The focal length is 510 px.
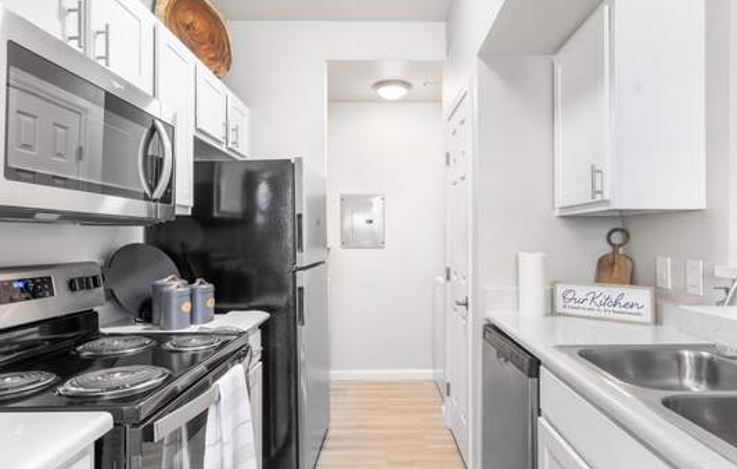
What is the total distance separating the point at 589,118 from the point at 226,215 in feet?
5.37

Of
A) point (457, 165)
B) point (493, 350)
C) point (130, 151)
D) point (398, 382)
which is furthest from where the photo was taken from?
point (398, 382)

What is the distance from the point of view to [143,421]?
1087mm

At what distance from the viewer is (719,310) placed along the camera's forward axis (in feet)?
1.86

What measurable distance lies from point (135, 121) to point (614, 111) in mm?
1569

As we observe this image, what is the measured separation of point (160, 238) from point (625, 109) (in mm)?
2058

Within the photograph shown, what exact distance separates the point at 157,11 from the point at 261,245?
1261mm

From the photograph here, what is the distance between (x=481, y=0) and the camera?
7.11ft

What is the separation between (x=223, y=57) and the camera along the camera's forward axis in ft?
9.82

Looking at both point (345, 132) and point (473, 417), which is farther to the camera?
point (345, 132)

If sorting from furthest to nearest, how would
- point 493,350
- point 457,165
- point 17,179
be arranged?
point 457,165
point 493,350
point 17,179

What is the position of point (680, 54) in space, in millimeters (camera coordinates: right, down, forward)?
(1059, -610, 1685)

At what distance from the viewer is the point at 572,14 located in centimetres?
185

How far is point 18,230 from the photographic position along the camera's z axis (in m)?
1.65

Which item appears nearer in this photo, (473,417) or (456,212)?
(473,417)

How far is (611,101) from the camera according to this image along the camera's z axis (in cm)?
174

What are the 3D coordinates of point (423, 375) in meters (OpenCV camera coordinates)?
(0.46, 1.19, 4.30)

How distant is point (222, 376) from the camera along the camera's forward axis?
5.21 feet

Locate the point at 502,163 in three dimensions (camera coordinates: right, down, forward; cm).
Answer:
(61, -32, 229)

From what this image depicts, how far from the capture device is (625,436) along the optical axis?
1.01 meters

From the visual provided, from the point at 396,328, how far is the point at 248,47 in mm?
2484

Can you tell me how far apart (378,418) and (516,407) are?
1.87 m
